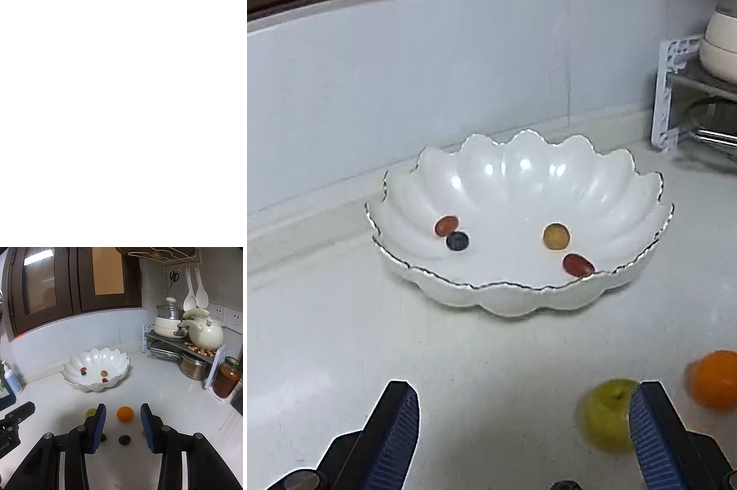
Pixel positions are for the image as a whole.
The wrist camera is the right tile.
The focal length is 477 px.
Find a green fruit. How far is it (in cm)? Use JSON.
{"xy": [609, 416], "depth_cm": 27.8}
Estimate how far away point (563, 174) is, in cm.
53.8
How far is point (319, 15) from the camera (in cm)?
38.3
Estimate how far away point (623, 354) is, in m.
0.370
